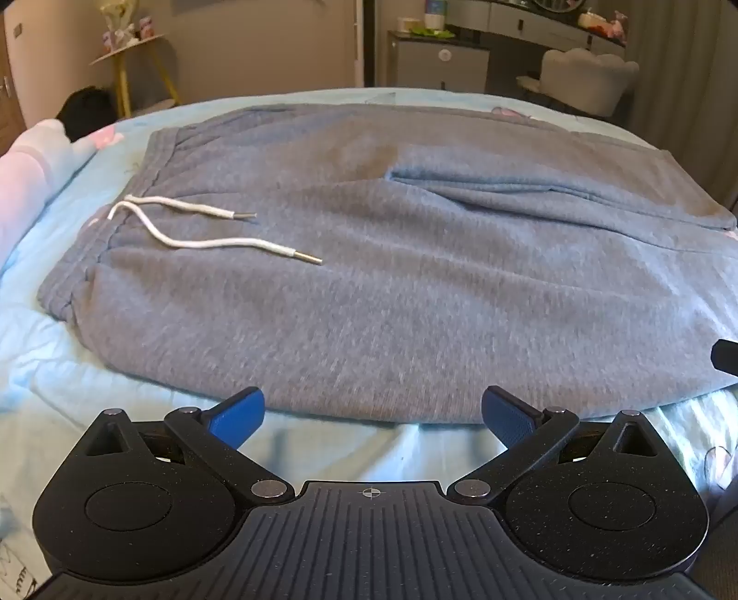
Give a pixel on a white drawstring, and its distance along the optical axis in cm.
[193, 244], 27 cm
Could you tell me how far apart point [344, 76] and point [361, 358] really are? Roughly is fine.
181 cm
